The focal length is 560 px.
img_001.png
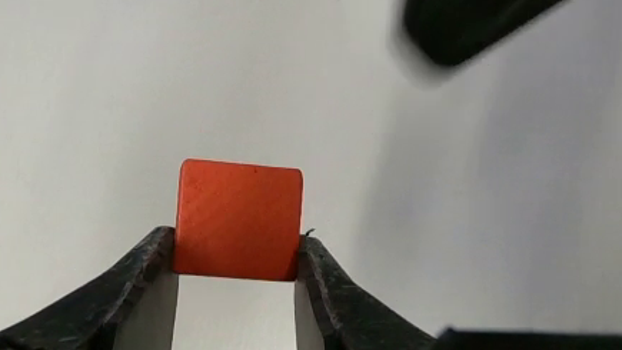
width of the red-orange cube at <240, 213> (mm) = 29
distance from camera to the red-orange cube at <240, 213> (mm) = 134
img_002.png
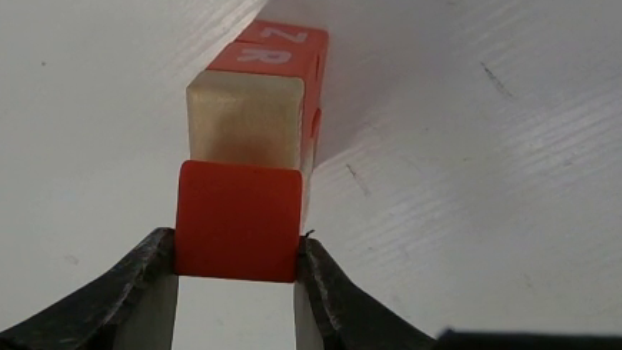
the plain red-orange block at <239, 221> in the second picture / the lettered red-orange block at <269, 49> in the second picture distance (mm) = 65
